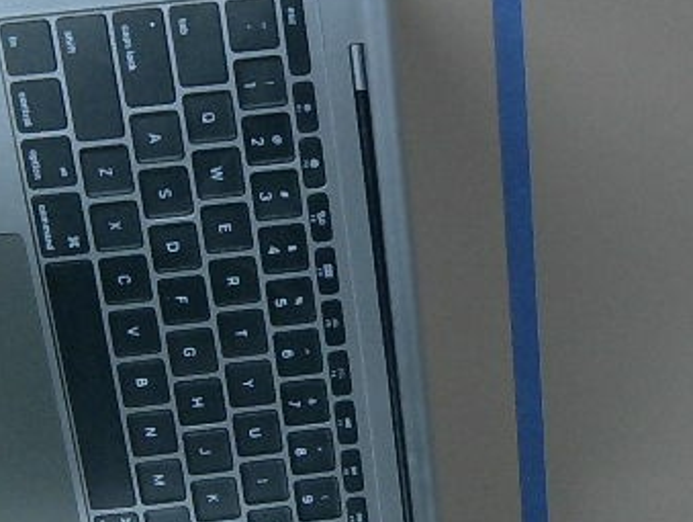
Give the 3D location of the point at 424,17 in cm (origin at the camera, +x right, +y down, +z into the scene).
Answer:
(2.7, -8.4, 32.8)

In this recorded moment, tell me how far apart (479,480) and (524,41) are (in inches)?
6.49

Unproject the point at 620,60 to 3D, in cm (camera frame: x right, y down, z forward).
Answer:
(9.6, -7.0, 32.7)

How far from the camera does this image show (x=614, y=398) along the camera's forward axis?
0.35 metres

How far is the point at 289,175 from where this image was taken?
0.33 meters

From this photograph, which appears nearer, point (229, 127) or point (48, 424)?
point (229, 127)

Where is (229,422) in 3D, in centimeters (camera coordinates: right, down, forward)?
(-4.3, 5.9, 35.1)

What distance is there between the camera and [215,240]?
0.34 m

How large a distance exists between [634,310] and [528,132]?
78mm

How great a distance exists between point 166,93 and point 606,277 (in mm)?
169

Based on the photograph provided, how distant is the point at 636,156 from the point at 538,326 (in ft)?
0.23

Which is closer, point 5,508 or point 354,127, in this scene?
point 354,127

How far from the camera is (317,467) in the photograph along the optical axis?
13.89 inches

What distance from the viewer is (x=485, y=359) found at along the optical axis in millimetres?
353

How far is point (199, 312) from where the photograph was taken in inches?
13.47

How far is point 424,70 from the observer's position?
13.07 inches

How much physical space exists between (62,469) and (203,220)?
0.11 m

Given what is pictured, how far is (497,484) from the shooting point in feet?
1.19

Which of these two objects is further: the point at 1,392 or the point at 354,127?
the point at 1,392

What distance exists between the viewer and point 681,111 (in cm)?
32.9

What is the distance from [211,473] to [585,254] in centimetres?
16.0
